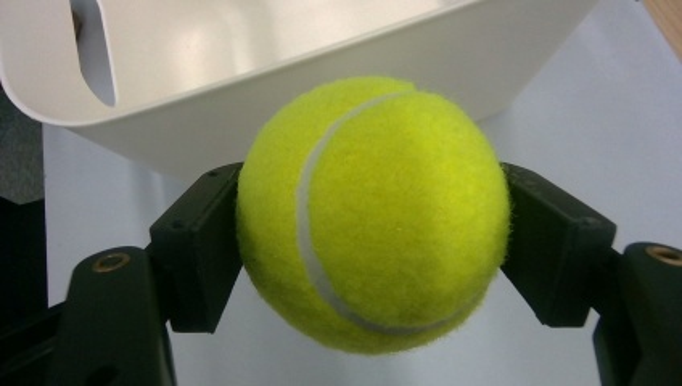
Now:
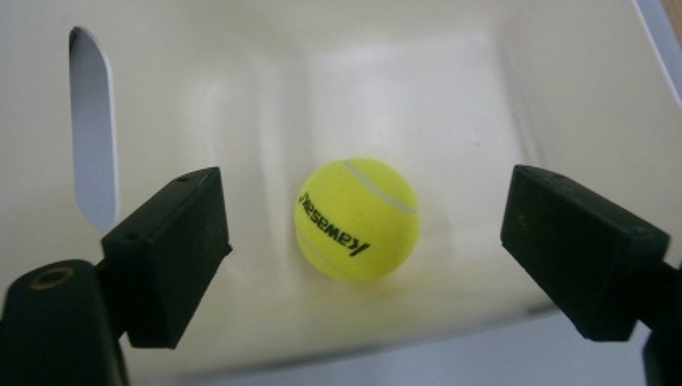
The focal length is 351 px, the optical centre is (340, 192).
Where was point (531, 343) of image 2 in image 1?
hidden
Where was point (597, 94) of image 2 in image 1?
out of view
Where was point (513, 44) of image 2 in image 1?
out of view
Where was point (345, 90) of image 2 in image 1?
[302, 25]
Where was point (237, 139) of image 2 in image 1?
[217, 77]
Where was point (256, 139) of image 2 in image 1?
[233, 74]
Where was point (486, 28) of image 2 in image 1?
out of view
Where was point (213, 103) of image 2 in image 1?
[194, 51]
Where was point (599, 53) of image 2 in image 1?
out of view
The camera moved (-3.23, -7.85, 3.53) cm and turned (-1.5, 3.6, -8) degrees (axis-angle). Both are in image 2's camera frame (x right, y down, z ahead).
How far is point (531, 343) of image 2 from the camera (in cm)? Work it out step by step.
Match in image 1: hidden, so can't triangulate
Depth ≈ 21.4 cm
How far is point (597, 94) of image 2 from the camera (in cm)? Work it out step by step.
Match in image 1: out of view, so can't triangulate
Depth ≈ 19.7 cm
